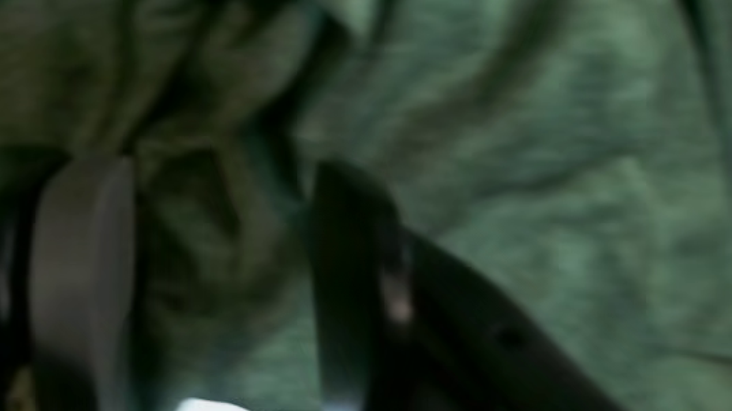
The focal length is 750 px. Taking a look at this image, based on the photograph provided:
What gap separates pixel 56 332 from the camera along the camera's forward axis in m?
0.078

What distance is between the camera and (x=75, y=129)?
105 mm

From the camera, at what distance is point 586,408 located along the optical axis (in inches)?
2.84

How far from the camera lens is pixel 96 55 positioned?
0.339 feet

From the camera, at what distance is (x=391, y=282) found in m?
0.084

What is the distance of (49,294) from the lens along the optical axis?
0.078 m
